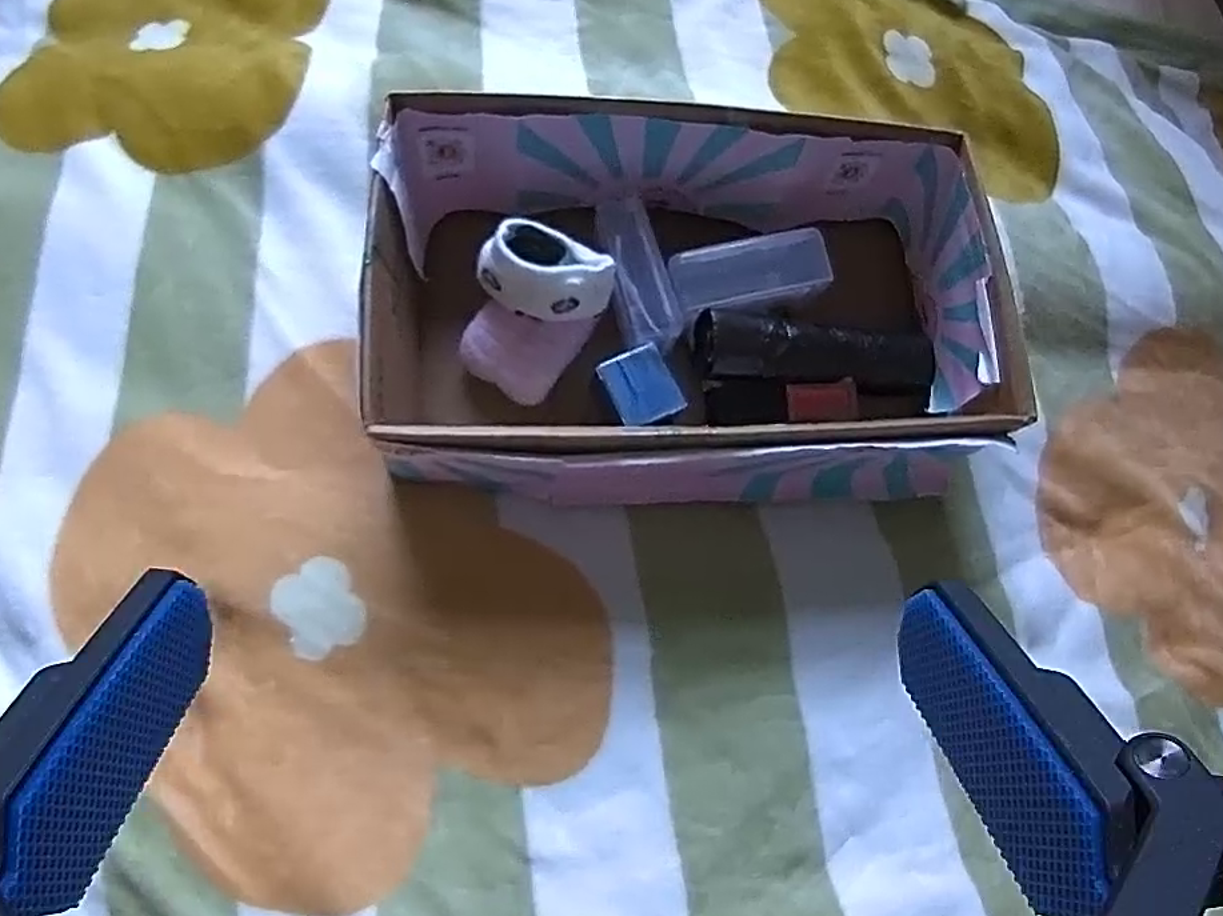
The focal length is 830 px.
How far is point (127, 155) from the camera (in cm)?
46.1
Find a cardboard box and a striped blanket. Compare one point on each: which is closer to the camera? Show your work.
Cardboard box: pixel (894, 196), depth ≈ 46.8 cm
Striped blanket: pixel (554, 895), depth ≈ 31.5 cm
Comparison: 31.5 < 46.8
Closer: striped blanket
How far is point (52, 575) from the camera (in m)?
0.349
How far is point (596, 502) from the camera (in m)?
0.420
